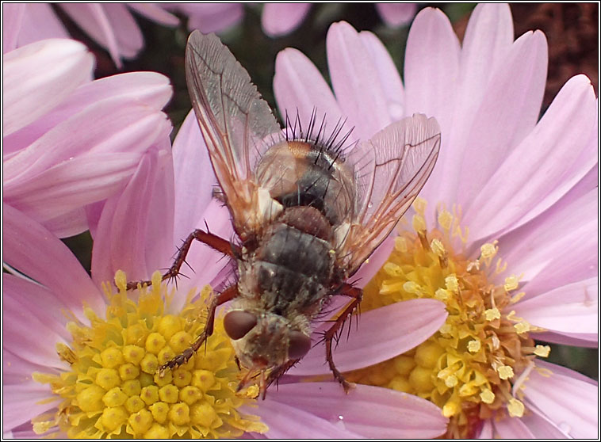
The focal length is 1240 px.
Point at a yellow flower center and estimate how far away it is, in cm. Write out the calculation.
Location: (134, 379)
Opposite edges: (34, 373), (254, 392)
Size in the image = sqrt((254 - 34)^2 + (392 - 373)^2) = 221 px
Physical size: about 1.0 cm
Distance = focal length * physical size / size in the image = 1240 * 1.0 / 221 = 5.6 cm
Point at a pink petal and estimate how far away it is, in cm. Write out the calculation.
Location: (503, 115)
Opposite edges: (470, 229), (541, 32)
Size in the image = sqrt((541 - 470)^2 + (229 - 32)^2) = 209 px
Physical size: about 1.0 cm
Distance = focal length * physical size / size in the image = 1240 * 1.0 / 209 = 5.9 cm
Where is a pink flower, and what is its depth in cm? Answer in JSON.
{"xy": [74, 132], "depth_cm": 5.2}
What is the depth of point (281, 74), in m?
0.062
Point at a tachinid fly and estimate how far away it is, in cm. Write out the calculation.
Location: (293, 211)
Opposite edges: (211, 34), (293, 363)
Size in the image = sqrt((293 - 211)^2 + (363 - 34)^2) = 339 px
Physical size: about 1.5 cm
Distance = focal length * physical size / size in the image = 1240 * 1.5 / 339 = 5.5 cm
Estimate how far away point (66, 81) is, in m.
0.051
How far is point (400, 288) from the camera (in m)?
0.059
